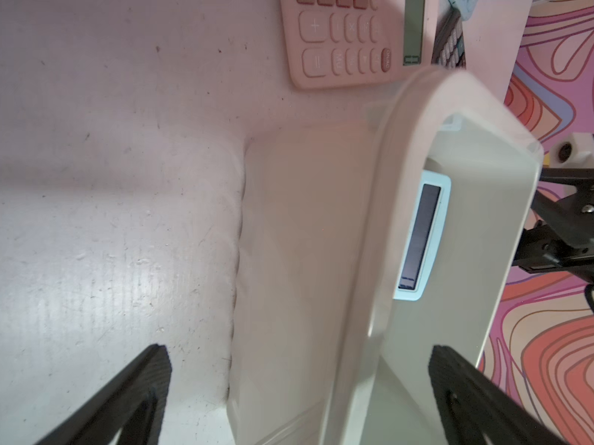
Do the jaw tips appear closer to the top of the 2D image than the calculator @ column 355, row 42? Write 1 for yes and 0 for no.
0
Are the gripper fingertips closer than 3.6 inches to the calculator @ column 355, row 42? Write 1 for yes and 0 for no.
0
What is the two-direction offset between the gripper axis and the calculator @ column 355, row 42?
right: 1.4 inches, up: 4.6 inches
